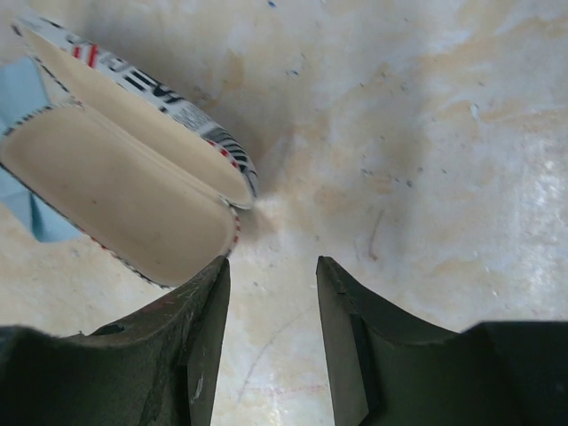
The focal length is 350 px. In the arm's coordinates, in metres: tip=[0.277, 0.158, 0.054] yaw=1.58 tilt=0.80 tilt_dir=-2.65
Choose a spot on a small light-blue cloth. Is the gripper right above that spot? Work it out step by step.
Small light-blue cloth: pixel (22, 90)
Spot straight below the gripper: (310, 240)
Gap right in the picture ~ -0.225 m
Gap up in the picture ~ 0.089 m
Picture right, in the arm's axes = (cos(yaw), sin(yaw)) = (cos(1.58), sin(1.58)) = (-0.009, 1.000)
Picture up, in the arm's axes = (-sin(yaw), cos(yaw)) = (-1.000, -0.009)
Move = gap right * picture right + gap up * picture up = -0.225 * (-0.009, 1.000) + 0.089 * (-1.000, -0.009) = (-0.087, -0.226) m
New position = tip + move = (0.277, 0.158) + (-0.087, -0.226) = (0.190, -0.068) m
Length of the move = sqrt((-0.087)**2 + (-0.226)**2) = 0.242 m
Lined up (within 0.02 m)? 0.242 >= 0.02, so no
